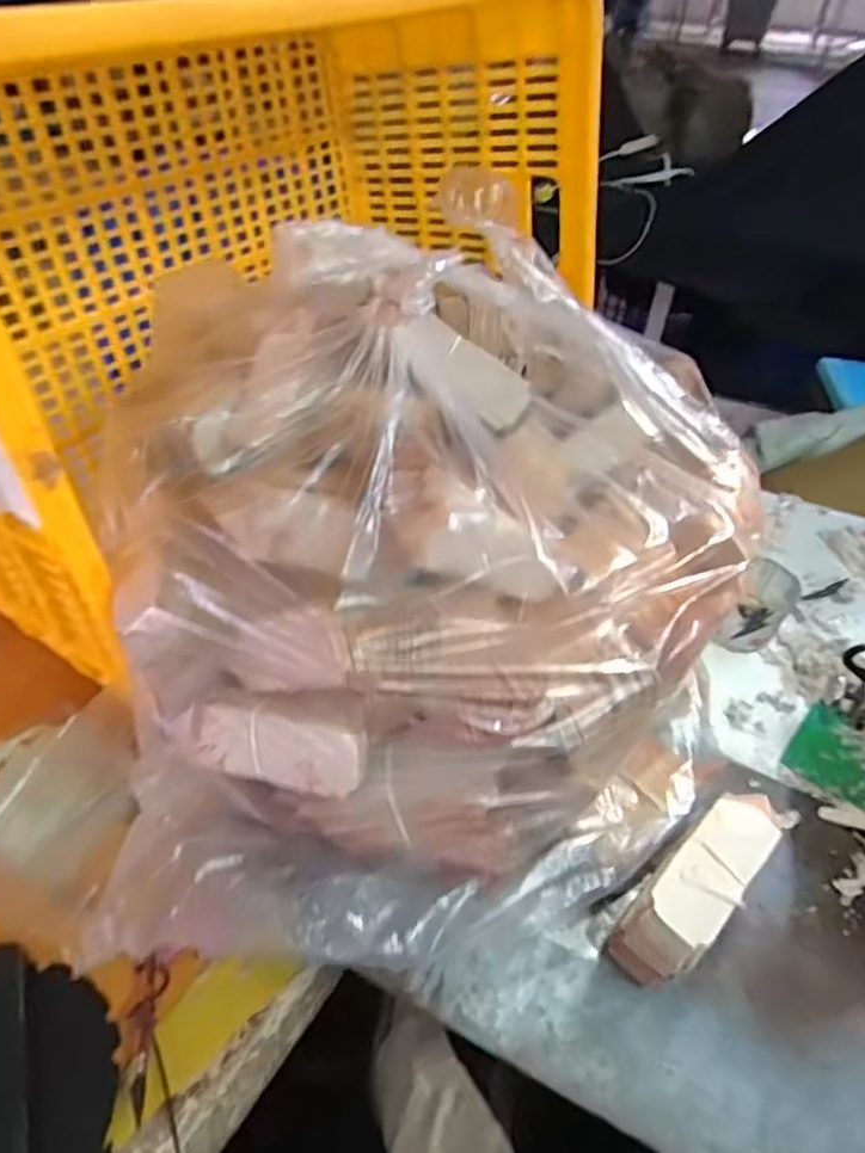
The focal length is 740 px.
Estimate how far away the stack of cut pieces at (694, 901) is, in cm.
42.6
